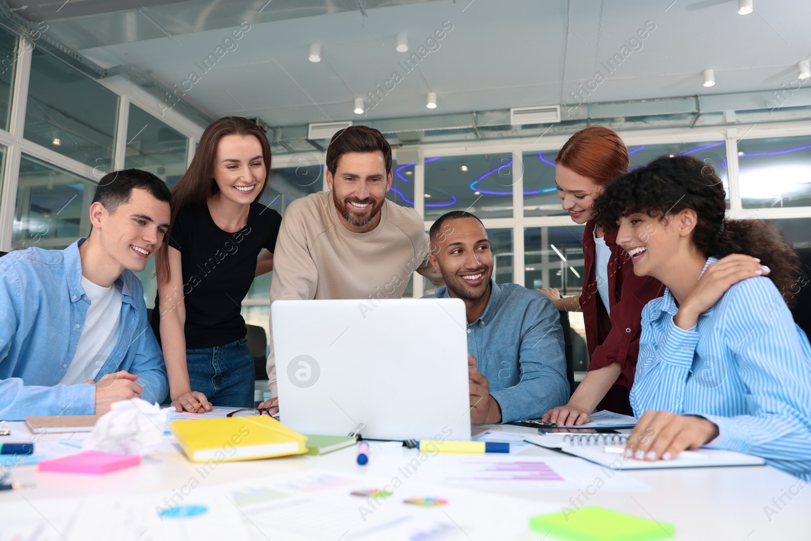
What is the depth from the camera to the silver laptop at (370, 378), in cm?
110.4
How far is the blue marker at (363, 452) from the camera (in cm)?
93.5
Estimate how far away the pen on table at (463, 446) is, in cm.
103.9
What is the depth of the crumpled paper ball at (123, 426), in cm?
91.0
